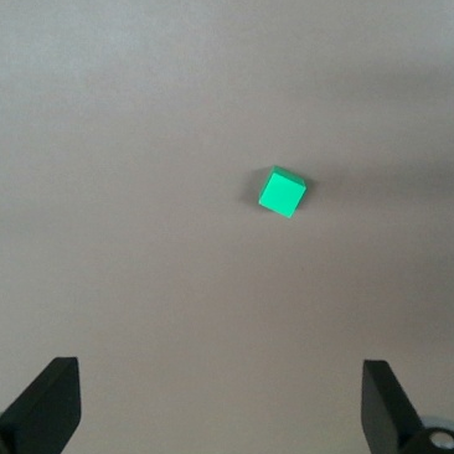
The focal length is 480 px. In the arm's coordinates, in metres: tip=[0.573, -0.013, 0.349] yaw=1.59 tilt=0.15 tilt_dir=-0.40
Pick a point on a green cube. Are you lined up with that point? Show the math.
Green cube: at (280, 192)
Where the gripper would land: (261, 198)
Error right in the picture ≈ 0.019 m
Error up in the picture ≈ 0.006 m
Picture right, in the arm's axes = (cos(yaw), sin(yaw)) = (cos(1.59), sin(1.59)) = (-0.019, 1.000)
Picture up, in the arm's axes = (-sin(yaw), cos(yaw)) = (-1.000, -0.019)
Move = error right · picture right + error up · picture up = 0.019 · (-0.019, 1.000) + 0.006 · (-1.000, -0.019) = (-0.006, 0.019) m
New position = tip + move = (0.573, -0.013) + (-0.006, 0.019) = (0.567, 0.006) m
Length of the move = √((-0.006)² + 0.019²) = 0.01992 m
Lined up (within 0.02 m)? 0.01992 < 0.02, so yes
